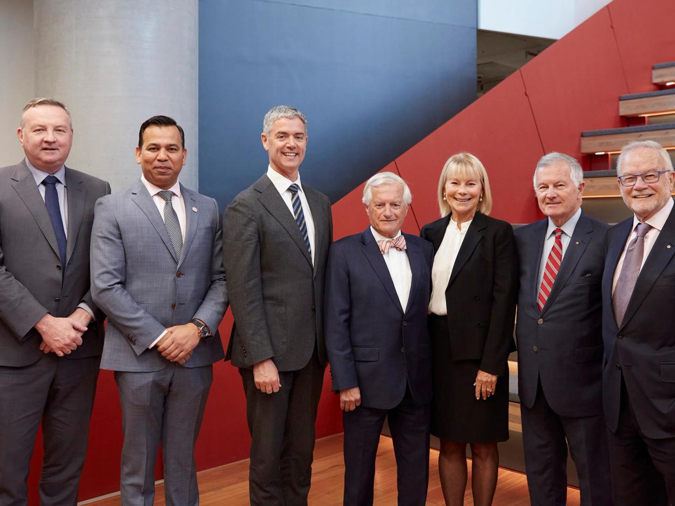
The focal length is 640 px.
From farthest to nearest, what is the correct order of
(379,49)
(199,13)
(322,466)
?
(379,49)
(199,13)
(322,466)

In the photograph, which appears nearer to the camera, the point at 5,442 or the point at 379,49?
the point at 5,442

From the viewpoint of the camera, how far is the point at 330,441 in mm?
3853

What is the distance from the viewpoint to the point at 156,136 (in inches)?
89.1

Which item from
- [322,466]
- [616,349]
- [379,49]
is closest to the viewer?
[616,349]

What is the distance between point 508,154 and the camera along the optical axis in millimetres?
4675

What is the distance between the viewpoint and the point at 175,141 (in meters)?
2.30

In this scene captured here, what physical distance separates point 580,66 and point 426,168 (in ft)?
6.17

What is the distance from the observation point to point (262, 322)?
2.29m

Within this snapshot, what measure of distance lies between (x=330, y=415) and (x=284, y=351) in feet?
5.77

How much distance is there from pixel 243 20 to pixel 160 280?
2975 millimetres

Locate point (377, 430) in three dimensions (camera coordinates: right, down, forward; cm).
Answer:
(15, 67, 241)

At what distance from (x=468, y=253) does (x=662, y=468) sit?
96 cm

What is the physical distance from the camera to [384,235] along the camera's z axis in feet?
8.05

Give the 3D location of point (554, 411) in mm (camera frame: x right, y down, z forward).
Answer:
(785, 573, 2294)

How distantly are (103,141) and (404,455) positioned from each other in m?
2.42

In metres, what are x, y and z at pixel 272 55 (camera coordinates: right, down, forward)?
(-0.48, -1.47, 4.76)

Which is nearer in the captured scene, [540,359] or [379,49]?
[540,359]

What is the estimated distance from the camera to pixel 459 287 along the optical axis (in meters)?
2.41

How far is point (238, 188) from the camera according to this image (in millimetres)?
4634

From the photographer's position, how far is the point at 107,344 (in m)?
2.23

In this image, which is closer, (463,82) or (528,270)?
(528,270)

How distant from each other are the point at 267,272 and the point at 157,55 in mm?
1959
